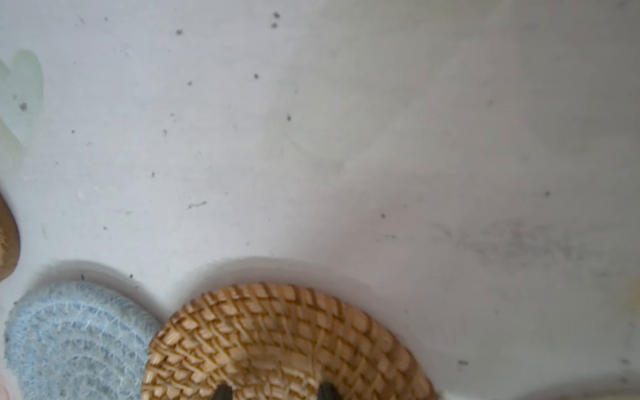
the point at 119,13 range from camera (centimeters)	9.5
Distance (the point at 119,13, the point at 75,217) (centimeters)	7.2
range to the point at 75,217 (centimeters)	10.9
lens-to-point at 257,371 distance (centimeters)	9.4
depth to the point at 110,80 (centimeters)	9.8
